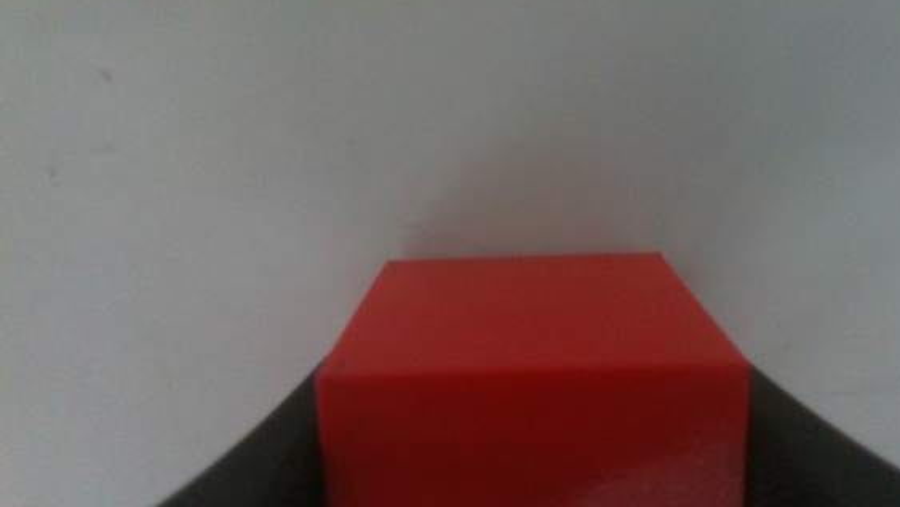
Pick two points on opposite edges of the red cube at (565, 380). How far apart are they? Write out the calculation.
Actual size: about 5.3 cm
Opposite edges: (317, 380), (747, 380)
Size in the image = 747 - 317 = 430 px
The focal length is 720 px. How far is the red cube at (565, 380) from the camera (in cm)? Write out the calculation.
Distance from the camera = focal length * actual size / size in the image = 720 * 5.3 / 430 = 8.9 cm
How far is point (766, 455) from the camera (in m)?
0.09
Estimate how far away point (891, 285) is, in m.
0.15
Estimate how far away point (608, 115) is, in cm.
13.5
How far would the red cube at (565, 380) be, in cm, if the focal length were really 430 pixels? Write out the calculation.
Distance from the camera = focal length * actual size / size in the image = 430 * 5.3 / 430 = 5.3 cm
